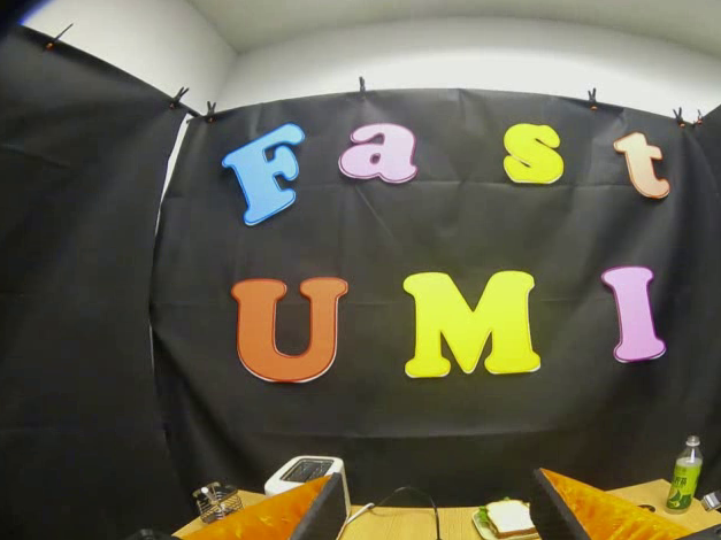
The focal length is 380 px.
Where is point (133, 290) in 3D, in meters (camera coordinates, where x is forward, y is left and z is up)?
(0.887, 0.641, -0.035)

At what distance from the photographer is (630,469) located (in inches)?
24.00

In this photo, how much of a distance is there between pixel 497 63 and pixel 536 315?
1496 mm

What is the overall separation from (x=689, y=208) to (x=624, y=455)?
2.895 feet

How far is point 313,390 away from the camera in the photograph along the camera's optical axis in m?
0.86

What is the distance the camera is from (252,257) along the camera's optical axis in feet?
3.24

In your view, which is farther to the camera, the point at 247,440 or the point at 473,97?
the point at 473,97

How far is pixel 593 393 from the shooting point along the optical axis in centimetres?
71.5

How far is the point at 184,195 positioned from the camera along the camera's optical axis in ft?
3.52

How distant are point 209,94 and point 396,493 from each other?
234.5cm

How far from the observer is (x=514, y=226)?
2.991 ft

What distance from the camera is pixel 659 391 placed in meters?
0.67

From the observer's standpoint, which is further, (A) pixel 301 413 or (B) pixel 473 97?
(B) pixel 473 97

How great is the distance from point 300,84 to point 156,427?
1.84 meters

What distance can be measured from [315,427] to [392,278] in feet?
1.53

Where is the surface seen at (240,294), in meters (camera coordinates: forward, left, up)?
(0.952, 0.324, -0.065)

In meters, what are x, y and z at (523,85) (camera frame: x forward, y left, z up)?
(1.285, -0.626, 0.934)

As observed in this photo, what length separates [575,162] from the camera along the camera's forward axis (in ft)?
3.08

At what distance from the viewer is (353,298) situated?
0.93 metres

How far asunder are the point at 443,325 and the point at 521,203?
440 mm

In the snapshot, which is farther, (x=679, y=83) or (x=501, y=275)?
(x=679, y=83)
